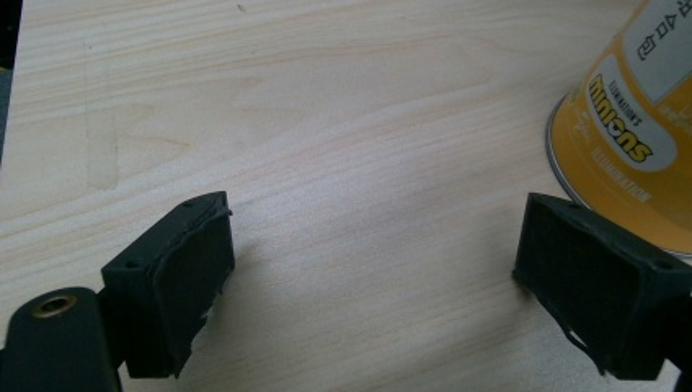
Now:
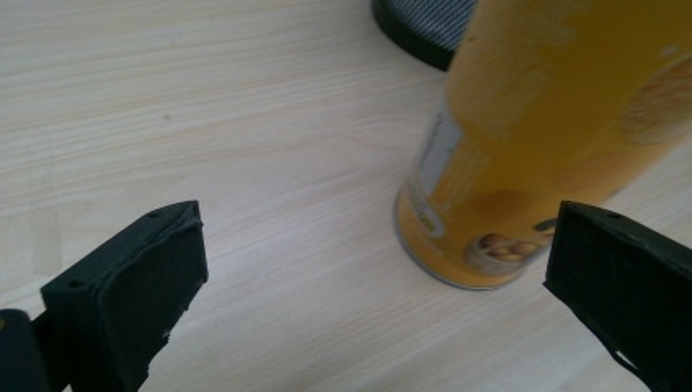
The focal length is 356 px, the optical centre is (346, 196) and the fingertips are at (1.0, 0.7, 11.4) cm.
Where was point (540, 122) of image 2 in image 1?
out of view
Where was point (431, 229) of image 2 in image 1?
[643, 157]
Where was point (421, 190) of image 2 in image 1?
[636, 93]
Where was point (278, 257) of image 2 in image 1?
[385, 187]
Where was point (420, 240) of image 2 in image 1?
[604, 176]
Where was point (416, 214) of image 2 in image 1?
[611, 134]
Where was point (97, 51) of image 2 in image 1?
out of view
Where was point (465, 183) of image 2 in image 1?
out of view
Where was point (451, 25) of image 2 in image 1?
out of view
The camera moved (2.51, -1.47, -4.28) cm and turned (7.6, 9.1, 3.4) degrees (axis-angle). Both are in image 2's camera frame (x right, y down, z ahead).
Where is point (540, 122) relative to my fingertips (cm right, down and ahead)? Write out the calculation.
In image 1: out of view, so can't triangulate
Estimated depth ≈ 9.4 cm
Right of the camera = (x - centre x) * depth / focal length = (540 - 346) * 9.4 / 356 = 5.1 cm
Down from the camera = (y - centre y) * depth / focal length = (122 - 196) * 9.4 / 356 = -2.0 cm
Offset = (right, down, depth) - fingertips = (5.1, -2.0, 9.4) - (1.0, 0.7, 11.4) = (4.1, -2.7, -2.0) cm
Between the fingers? no
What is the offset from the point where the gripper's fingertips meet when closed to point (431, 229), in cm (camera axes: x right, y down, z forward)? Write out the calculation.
In image 1: (643, 157)
Lens distortion: small
Corrected for the turn = (643, 157) rotated by (-7.6, -9.1, -3.4) degrees = (555, 192)
Parallax in x = 555 - 431 = 124 px
Pixels from centre = 555 - 346 = 209 px
Depth = (focal length * move right - pixels from centre * move ahead) / parallax = (356 * 2.51 - 209 * (-4.28)) / 124 = (893.56 - (-894.52)) / 124 = 1788.08 / 124 = 14.4 cm
Right of the camera = (x - centre x) * depth / focal length = (431 - 346) * 14.4 / 356 = 3.4 cm
Down from the camera = (y - centre y) * depth / focal length = (229 - 196) * 14.4 / 356 = 1.3 cm
Offset = (right, down, depth) - fingertips = (3.4, 1.3, 14.4) - (1.0, 0.7, 11.4) = (2.4, 0.6, 3.0) cm
Between the fingers? no
